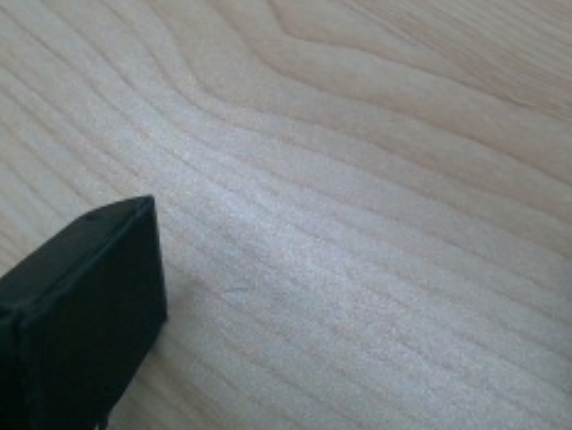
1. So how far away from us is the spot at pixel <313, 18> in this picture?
13.1cm
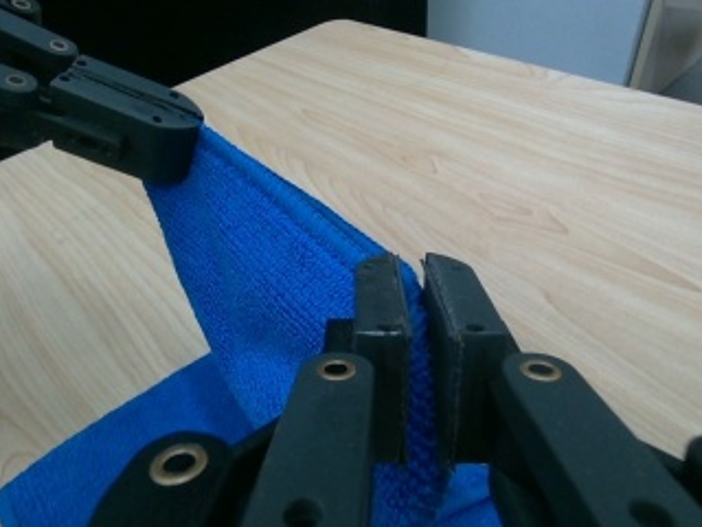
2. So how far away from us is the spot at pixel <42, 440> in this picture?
22.4cm
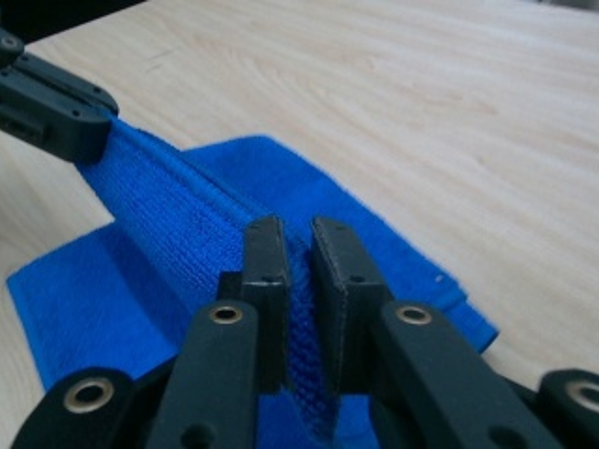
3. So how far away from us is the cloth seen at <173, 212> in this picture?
11.9cm
